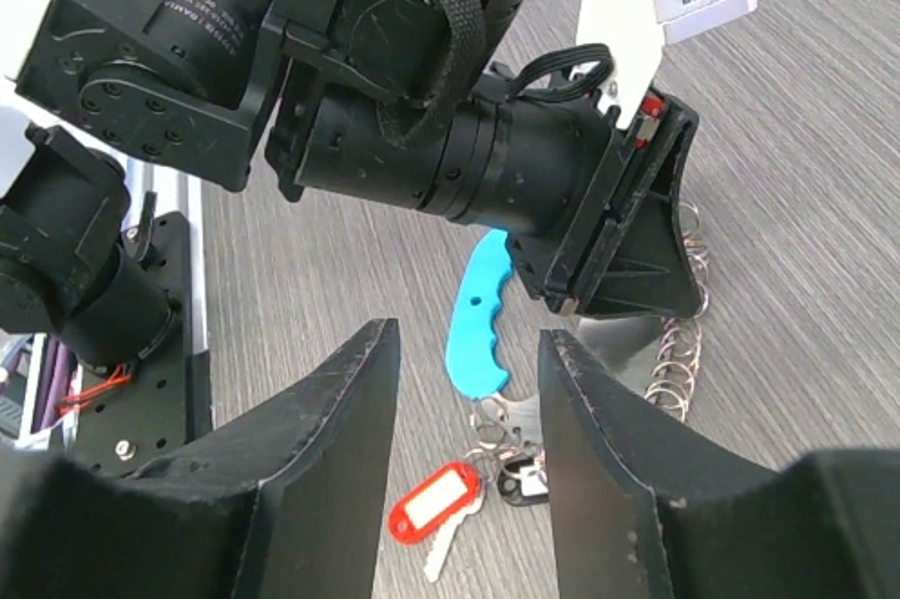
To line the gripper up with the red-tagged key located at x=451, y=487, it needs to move 1 cm left.
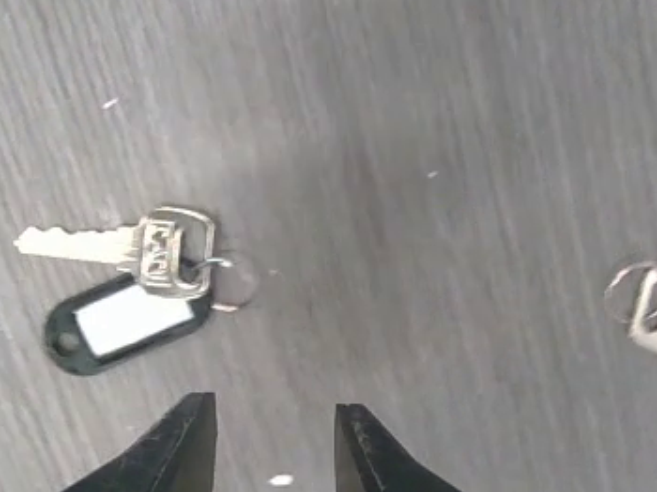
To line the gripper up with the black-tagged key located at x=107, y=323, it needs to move 5 cm left.
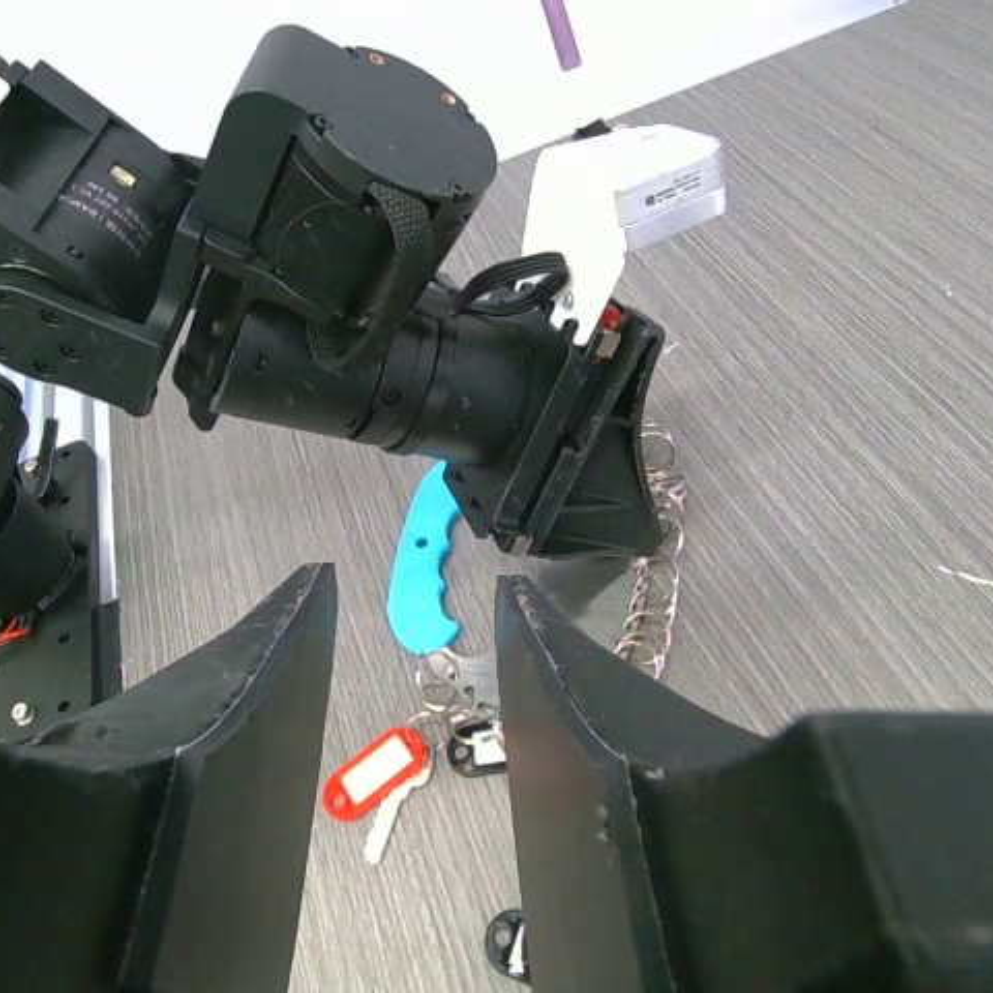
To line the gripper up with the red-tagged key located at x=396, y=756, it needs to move 1 cm left.
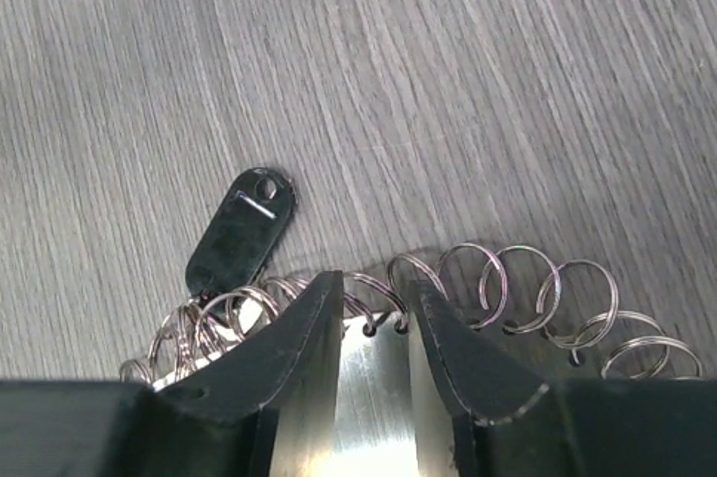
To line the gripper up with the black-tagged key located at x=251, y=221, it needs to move 4 cm left.
